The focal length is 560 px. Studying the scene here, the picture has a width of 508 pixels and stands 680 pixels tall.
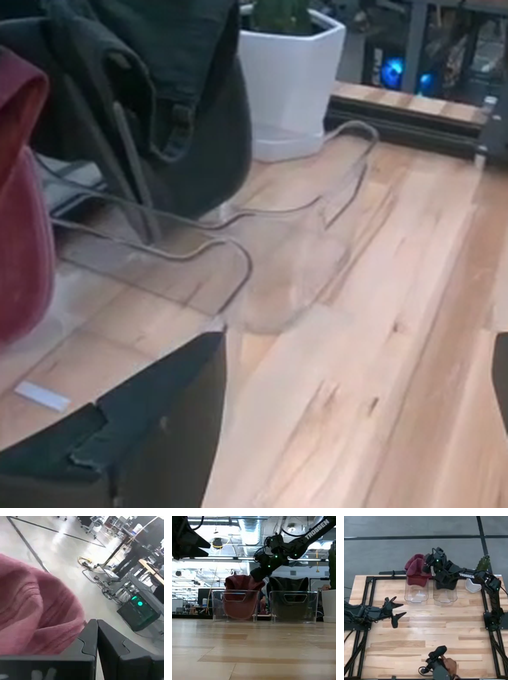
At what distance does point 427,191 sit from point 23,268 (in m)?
0.401

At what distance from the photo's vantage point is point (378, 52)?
8.190 feet

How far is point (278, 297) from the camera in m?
0.441

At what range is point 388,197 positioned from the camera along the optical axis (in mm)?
571

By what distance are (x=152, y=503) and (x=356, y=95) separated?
812 millimetres

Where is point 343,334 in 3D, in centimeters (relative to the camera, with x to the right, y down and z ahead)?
(6.6, 5.9, 40.6)

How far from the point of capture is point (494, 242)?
1.637 feet

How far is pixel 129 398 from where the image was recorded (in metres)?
0.078

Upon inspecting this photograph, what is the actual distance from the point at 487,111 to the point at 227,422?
606 millimetres

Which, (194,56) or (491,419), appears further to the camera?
(194,56)

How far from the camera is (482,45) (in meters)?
2.946

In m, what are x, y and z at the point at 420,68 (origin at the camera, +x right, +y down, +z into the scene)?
(0.571, -0.634, 1.866)

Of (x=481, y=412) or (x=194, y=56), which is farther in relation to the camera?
(x=194, y=56)

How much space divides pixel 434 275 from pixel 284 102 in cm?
25.3

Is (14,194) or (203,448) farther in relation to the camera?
(14,194)

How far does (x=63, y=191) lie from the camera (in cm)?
52.1

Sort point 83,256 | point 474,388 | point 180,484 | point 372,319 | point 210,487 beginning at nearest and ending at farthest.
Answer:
point 180,484, point 210,487, point 474,388, point 372,319, point 83,256

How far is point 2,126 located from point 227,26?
210 mm

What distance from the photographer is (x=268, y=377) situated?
37.4 centimetres

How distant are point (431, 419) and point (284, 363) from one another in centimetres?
10.4

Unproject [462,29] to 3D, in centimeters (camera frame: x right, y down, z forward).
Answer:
(97.8, -105.1, 254.3)

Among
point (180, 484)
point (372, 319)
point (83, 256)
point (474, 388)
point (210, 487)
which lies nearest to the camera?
point (180, 484)

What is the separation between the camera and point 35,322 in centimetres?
37.6
